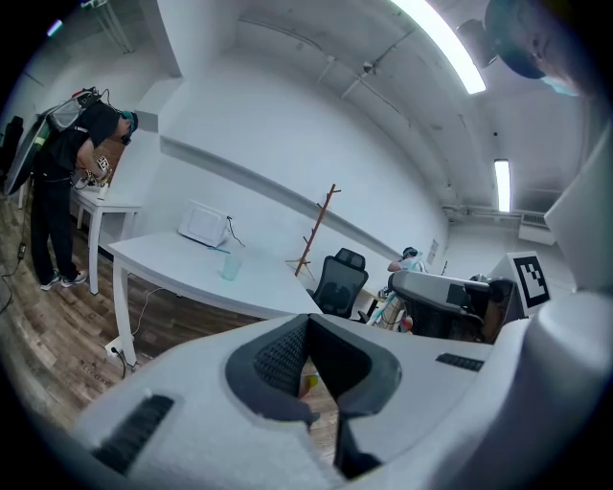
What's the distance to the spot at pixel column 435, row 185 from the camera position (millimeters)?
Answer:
It's about 2207 millimeters away.
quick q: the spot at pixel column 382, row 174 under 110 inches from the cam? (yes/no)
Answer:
yes
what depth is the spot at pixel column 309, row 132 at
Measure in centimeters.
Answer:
Roughly 142.5 centimeters.
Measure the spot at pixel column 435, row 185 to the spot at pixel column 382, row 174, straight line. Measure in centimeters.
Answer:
Approximately 152.8 centimeters.
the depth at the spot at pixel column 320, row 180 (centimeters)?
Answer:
156.4 centimeters or so.
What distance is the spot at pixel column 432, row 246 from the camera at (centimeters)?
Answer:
It's about 262.7 centimeters away.
